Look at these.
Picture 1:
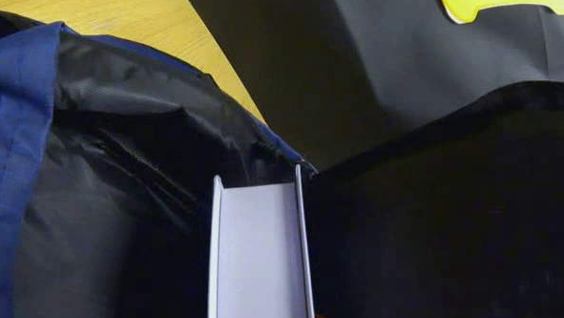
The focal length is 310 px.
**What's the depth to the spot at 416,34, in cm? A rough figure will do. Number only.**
34

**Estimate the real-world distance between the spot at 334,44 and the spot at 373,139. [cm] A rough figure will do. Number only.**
18

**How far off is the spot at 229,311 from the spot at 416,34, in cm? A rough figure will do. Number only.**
40

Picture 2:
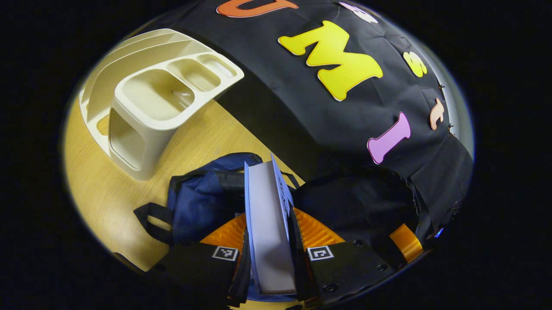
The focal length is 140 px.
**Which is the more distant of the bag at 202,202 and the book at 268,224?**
bag

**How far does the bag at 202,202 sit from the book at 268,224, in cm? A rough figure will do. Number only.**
12

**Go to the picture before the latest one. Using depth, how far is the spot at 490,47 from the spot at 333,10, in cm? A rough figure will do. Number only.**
23

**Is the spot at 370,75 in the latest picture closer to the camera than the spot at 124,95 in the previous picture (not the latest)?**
no

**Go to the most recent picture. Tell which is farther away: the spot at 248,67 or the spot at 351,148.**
spot at 351,148

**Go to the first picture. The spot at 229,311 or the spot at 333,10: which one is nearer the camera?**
spot at 229,311

